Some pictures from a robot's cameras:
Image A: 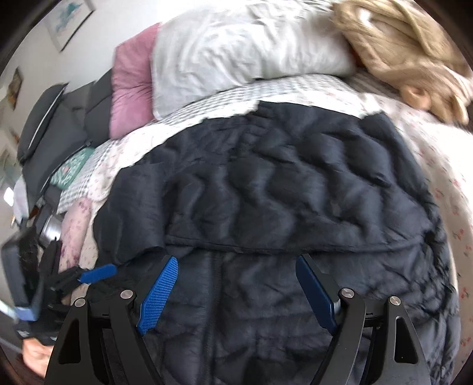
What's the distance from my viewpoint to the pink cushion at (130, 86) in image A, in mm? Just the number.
674
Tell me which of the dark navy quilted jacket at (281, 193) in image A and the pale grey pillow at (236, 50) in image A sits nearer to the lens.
dark navy quilted jacket
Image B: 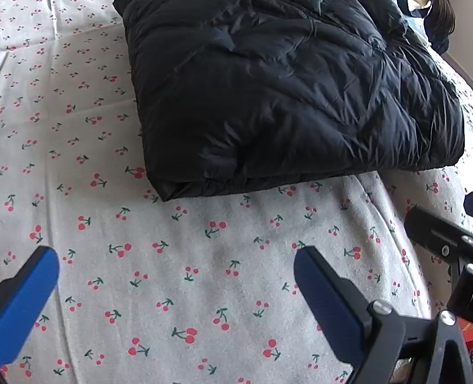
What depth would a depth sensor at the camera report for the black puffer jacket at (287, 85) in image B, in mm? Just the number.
164
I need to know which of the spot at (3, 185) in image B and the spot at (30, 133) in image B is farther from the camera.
spot at (30, 133) in image B
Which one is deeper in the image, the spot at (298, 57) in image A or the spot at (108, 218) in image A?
spot at (298, 57) in image A
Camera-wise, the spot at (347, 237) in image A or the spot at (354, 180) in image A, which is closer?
spot at (347, 237) in image A
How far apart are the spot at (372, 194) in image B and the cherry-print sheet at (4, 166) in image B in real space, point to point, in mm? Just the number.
345
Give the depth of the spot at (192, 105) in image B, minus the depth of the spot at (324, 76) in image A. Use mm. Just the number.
-299
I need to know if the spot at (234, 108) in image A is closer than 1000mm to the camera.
Yes
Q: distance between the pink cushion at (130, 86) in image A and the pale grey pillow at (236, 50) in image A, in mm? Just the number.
610
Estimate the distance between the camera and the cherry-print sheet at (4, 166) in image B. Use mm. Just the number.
192
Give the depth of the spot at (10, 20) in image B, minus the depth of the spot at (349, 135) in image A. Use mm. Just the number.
81
